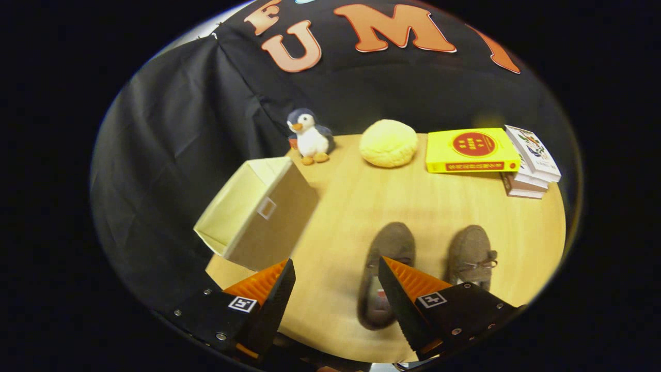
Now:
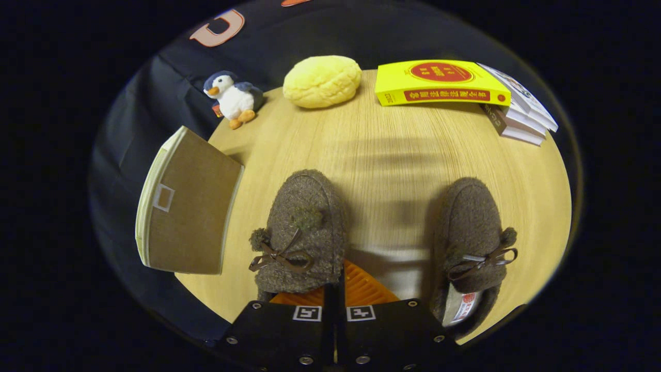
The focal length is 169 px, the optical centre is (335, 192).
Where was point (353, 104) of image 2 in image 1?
[408, 168]
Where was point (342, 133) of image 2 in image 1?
[400, 190]
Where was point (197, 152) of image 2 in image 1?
[296, 181]
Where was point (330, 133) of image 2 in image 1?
[391, 188]
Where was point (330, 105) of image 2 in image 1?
[392, 166]
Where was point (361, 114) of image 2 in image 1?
[413, 177]
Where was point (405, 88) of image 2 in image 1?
[447, 161]
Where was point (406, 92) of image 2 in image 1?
[446, 164]
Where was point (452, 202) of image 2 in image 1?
[462, 237]
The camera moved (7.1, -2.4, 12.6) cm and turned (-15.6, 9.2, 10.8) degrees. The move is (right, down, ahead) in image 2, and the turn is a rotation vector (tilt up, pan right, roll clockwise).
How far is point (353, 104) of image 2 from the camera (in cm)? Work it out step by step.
Match in image 1: (408, 168)
Lens distortion: too large to triangulate
Estimated depth ≈ 29.7 cm
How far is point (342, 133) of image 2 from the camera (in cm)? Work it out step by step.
Match in image 1: (400, 190)
Lens distortion: too large to triangulate
Estimated depth ≈ 27.8 cm
